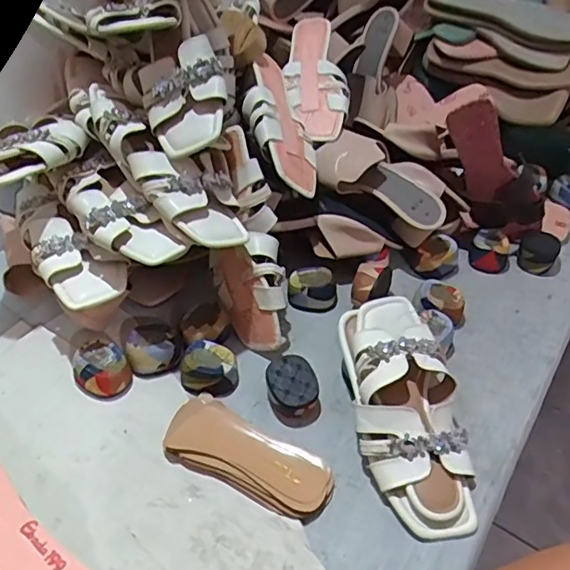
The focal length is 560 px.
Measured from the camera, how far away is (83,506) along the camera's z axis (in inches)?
20.63

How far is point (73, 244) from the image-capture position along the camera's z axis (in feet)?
1.979

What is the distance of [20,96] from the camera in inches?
27.00

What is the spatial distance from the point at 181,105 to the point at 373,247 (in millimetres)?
297

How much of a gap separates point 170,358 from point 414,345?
0.265 meters

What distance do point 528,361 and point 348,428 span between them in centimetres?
24.1

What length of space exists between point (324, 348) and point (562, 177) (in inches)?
18.94

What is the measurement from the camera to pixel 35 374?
61.3cm

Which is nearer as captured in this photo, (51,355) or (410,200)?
(51,355)

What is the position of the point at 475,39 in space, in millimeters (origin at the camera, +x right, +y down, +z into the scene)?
(267, -343, 785)

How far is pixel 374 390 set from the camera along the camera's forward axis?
0.564 m

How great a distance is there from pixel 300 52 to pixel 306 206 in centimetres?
22.9

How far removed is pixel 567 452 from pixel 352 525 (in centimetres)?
111.3

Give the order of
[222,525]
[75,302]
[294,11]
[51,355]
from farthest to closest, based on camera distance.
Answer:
[294,11] → [51,355] → [75,302] → [222,525]

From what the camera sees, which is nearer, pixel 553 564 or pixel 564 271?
pixel 553 564

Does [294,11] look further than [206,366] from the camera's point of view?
Yes

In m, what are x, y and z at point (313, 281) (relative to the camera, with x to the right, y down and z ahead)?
(0.035, -0.004, 0.707)

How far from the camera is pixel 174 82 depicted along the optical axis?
0.569 metres

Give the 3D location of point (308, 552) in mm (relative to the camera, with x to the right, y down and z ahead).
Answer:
(21, 234, 495)

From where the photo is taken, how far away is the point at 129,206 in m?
0.602

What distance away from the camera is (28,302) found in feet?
2.314

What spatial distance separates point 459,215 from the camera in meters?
0.769

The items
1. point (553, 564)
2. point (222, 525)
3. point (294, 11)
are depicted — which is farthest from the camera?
point (294, 11)
